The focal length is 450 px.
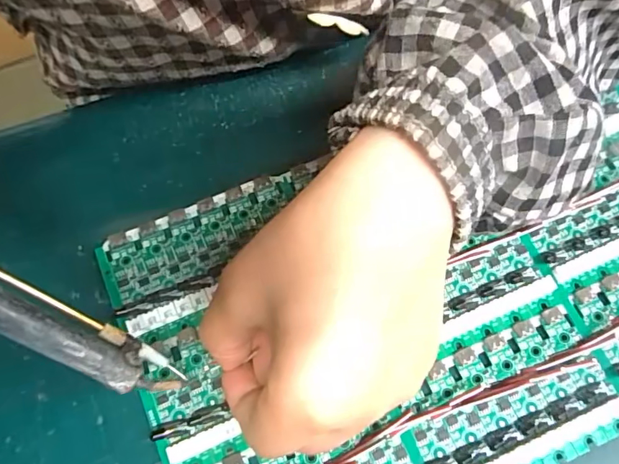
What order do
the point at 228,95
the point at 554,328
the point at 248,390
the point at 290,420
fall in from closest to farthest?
the point at 290,420 < the point at 248,390 < the point at 554,328 < the point at 228,95

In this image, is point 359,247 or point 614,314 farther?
point 614,314

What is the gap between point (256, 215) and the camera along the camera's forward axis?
0.248 meters

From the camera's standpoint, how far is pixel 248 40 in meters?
0.248

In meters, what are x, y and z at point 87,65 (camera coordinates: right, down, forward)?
(-0.117, -0.086, 0.263)

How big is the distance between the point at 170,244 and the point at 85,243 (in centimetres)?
4.5

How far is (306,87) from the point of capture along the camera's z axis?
28.4cm

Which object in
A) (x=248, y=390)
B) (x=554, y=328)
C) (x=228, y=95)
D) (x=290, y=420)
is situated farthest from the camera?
(x=228, y=95)

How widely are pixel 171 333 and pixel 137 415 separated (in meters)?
0.041

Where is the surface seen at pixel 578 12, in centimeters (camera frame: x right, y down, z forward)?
(11.3, -9.1, 19.8)

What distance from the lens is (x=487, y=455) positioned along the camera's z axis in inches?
7.25

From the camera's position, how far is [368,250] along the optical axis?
14.2cm

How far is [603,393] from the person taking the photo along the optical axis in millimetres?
193

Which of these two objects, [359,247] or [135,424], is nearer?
[359,247]

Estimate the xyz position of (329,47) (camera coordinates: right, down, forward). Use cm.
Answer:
(1.3, -10.7, 28.6)

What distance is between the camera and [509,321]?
21.3 cm

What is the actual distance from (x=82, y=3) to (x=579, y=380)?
0.899 feet

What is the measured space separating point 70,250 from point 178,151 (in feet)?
0.261

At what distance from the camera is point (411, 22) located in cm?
16.8

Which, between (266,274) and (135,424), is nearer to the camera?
(266,274)

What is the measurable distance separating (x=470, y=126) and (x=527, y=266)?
0.104 metres

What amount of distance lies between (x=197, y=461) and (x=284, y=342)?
0.095 meters

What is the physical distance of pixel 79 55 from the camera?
0.259 metres
